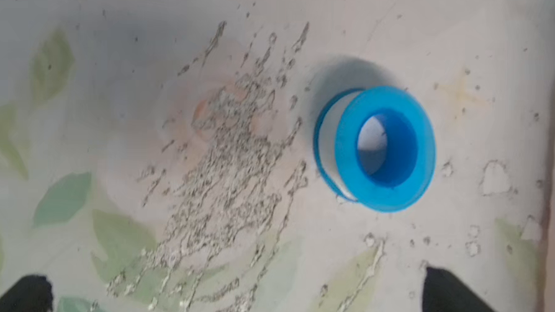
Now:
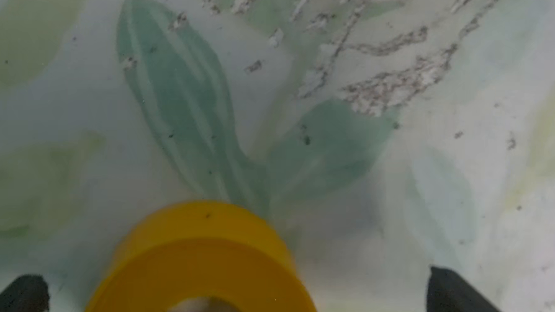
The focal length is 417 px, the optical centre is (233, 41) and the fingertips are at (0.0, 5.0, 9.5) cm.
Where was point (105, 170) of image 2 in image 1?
out of view
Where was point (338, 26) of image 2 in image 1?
[188, 289]
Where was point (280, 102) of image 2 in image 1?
out of view
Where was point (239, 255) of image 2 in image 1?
out of view
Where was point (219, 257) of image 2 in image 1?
out of view
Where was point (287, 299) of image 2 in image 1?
out of view
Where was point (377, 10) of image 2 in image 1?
[209, 274]
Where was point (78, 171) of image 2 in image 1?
out of view
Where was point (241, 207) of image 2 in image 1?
out of view
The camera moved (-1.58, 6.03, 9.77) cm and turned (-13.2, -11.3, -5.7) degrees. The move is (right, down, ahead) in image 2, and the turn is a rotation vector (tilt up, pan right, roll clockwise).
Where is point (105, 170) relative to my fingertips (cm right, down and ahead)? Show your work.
Match in image 1: out of view, so can't triangulate
Depth by eye: about 10.4 cm
Right of the camera: about -3.2 cm
Down from the camera: about 3.0 cm
From the fingertips = (right, down, depth) - fingertips = (-3.2, 3.0, 10.4) - (0.0, 5.0, 9.5) = (-3.2, -2.0, 0.9) cm
Between the fingers? no
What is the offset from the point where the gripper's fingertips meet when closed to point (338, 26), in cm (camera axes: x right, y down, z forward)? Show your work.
Match in image 1: (188, 289)
Lens distortion: small, but non-square pixels can throw off triangulation
Depth by eye: about 10.5 cm
Right of the camera = (x - centre x) * depth / focal length = (338 - 233) * 10.5 / 417 = 2.6 cm
Down from the camera = (y - centre y) * depth / focal length = (26 - 41) * 10.5 / 417 = -0.4 cm
From the fingertips = (right, down, depth) - fingertips = (2.6, -0.4, 10.5) - (0.0, 5.0, 9.5) = (2.6, -5.4, 1.0) cm
Between the fingers? no
